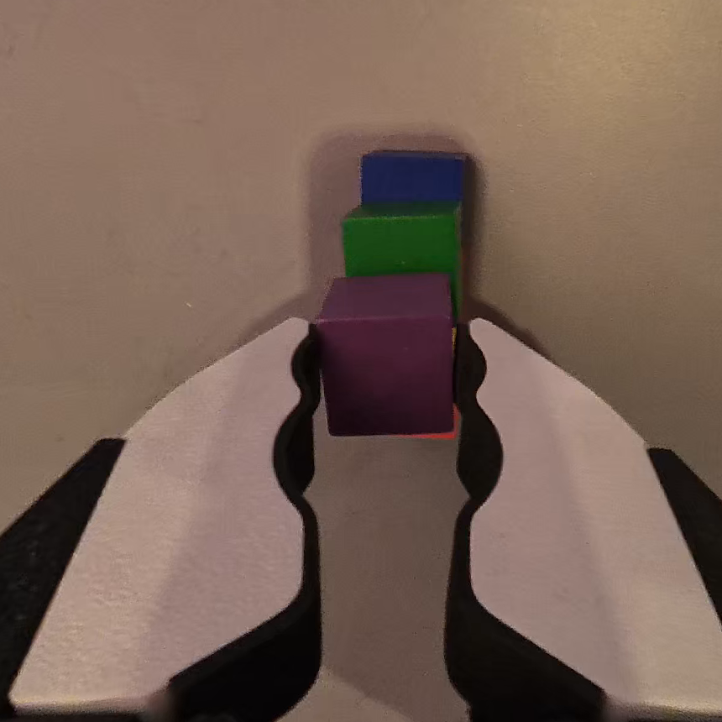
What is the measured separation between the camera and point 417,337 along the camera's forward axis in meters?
0.122

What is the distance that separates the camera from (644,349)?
0.638ft

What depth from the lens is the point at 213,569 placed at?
0.249 feet

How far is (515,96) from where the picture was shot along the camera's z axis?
7.02 inches

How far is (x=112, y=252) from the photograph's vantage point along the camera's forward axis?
8.52 inches

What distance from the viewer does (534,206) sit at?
187 millimetres
